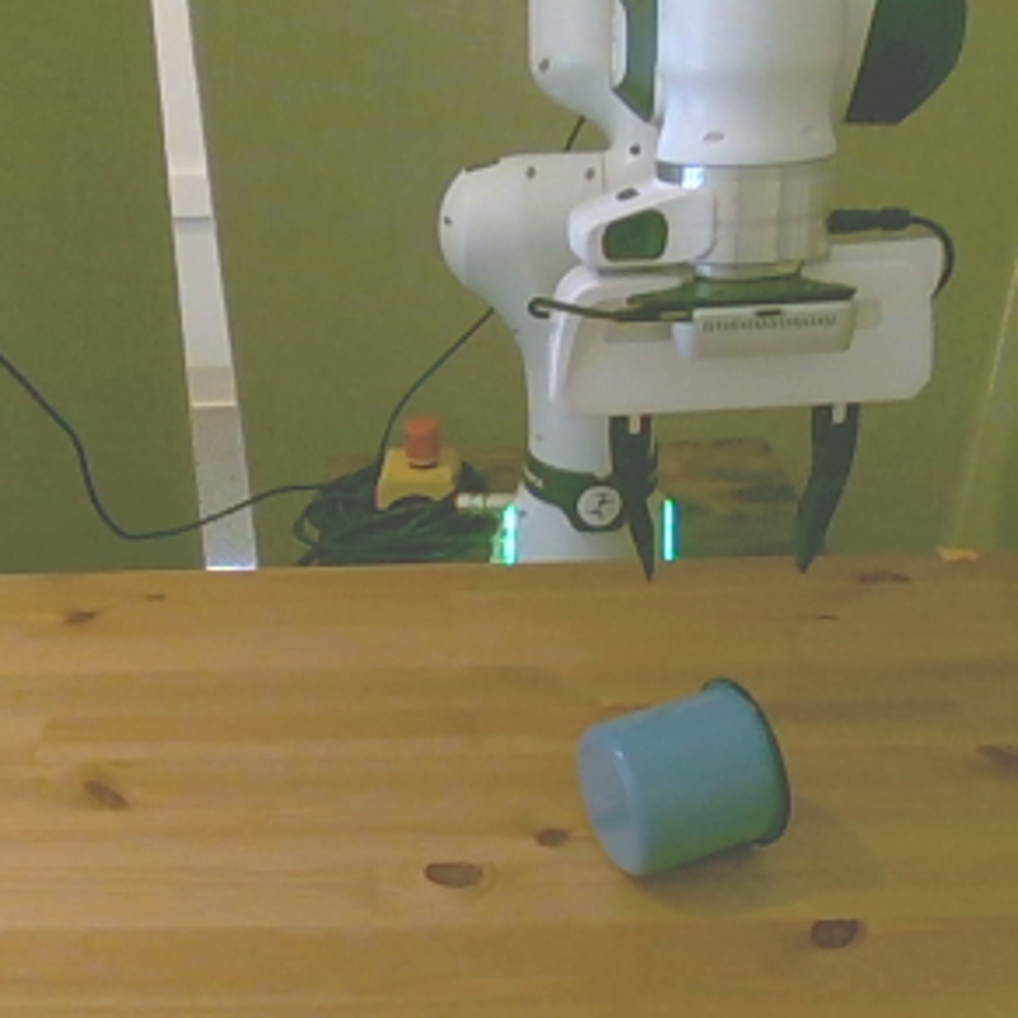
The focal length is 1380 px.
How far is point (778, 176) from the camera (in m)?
0.643
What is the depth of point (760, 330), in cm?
70.5
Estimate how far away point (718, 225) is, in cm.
65.7
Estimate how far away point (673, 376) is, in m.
0.714
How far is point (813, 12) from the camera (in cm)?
61.4
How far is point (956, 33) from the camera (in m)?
0.702
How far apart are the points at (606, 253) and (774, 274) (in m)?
0.084
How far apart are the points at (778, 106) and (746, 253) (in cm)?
6.6
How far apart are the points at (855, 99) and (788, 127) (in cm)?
10.8
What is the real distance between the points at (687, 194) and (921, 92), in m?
0.160
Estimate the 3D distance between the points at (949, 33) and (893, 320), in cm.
14.8
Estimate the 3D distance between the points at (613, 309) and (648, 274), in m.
0.025
